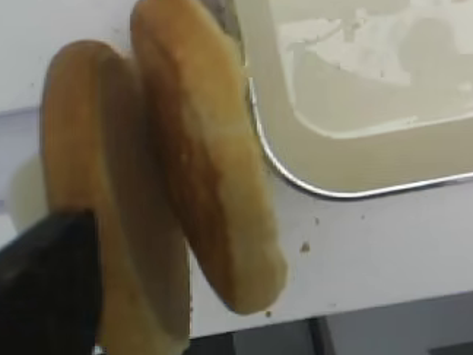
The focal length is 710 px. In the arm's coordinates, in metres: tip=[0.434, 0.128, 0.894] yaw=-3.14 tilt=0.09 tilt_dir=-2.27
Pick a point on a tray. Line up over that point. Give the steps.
Tray: pixel (464, 161)
Where the gripper would land: (296, 69)
Error right in the image ≈ 0.052 m
Error up in the image ≈ -0.025 m
Image right, in the arm's axes = (cos(yaw), sin(yaw)) = (cos(-3.14), sin(-3.14)) = (-1.000, -0.002)
Image up, in the arm's axes = (-sin(yaw), cos(yaw)) = (0.002, -1.000)
Move = error right * image right + error up * image up = 0.052 * (-1.000, -0.002) + (-0.025) * (0.002, -1.000) = (-0.052, 0.025) m
Target = tip + move = (0.434, 0.128) + (-0.052, 0.025) = (0.382, 0.153) m
Distance to move = sqrt((-0.052)^2 + 0.025^2) = 0.058 m
Lined up to begin with (within 0.02 m)? 0.058 >= 0.02, so no
